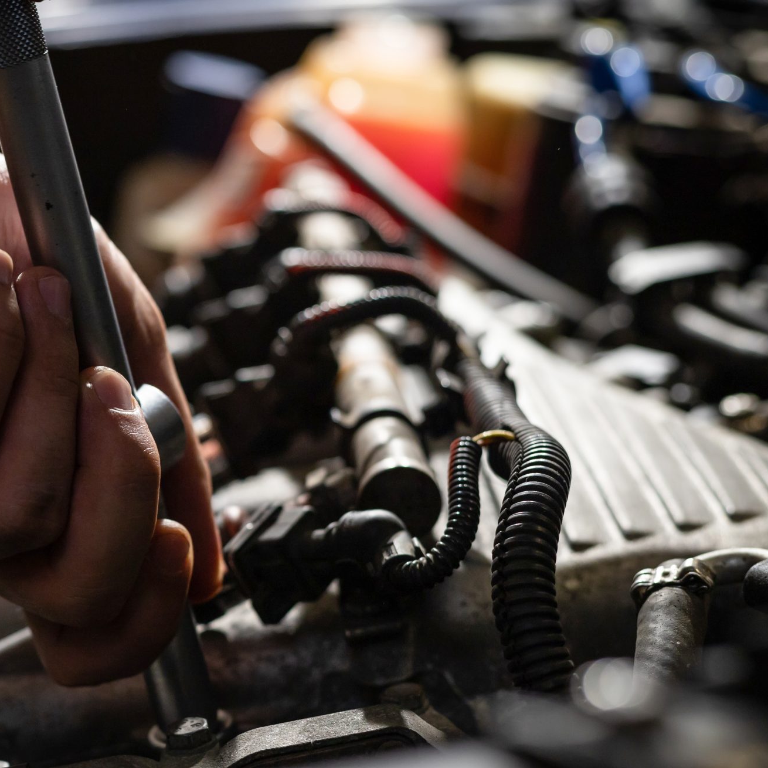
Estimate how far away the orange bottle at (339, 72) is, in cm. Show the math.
Edges: (145, 224), (461, 157)
Actual size ≈ 15.7 cm
Size in the image = √((461 - 145)² + (224 - 157)²) = 323 px
Focal length ≈ 2220 px
Depth = focal length · actual size / size in the image = 2220 · 15.7 / 323 = 107.9 cm
